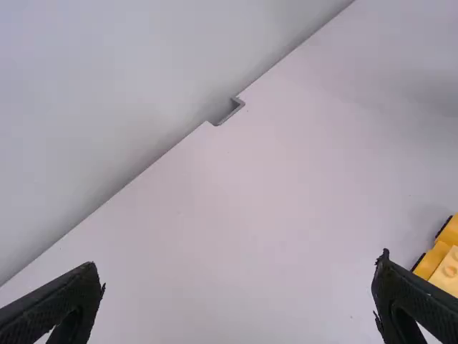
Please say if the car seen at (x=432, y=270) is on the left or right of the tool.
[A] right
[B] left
[A]
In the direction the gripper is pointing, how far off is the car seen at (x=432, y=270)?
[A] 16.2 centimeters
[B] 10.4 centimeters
[B]
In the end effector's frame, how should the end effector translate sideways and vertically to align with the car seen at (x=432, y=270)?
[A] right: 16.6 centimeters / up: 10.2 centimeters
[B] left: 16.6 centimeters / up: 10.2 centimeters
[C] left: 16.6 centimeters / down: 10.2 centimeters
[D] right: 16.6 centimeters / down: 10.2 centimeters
[D]
